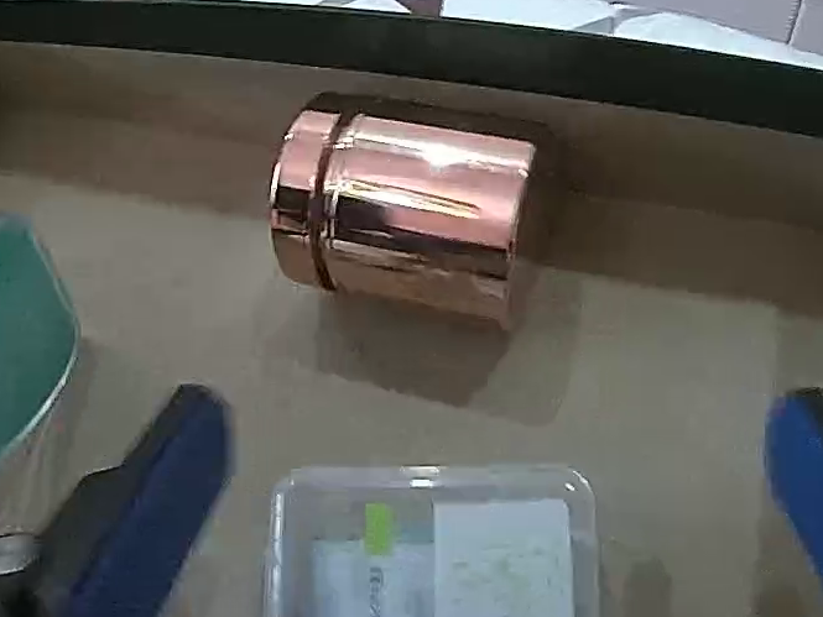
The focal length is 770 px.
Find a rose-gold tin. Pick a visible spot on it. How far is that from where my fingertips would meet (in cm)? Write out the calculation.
Where the fingertips would meet: pixel (501, 405), depth ≈ 12.9 cm
Rose-gold tin: pixel (416, 210), depth ≈ 14.8 cm
Ahead = object depth − fingertip depth = 14.8 − 12.9 = 1.9 cm
Right of the fingertips ≈ -1.6 cm
Down from the fingertips ≈ -3.3 cm
Distance = √(ahead² + right² + down²) = √(1.9² + (-1.6)² + (-3.3)²) = 4.1 cm
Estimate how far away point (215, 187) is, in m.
0.202
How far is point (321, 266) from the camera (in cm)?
15.8
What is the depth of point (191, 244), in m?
0.194
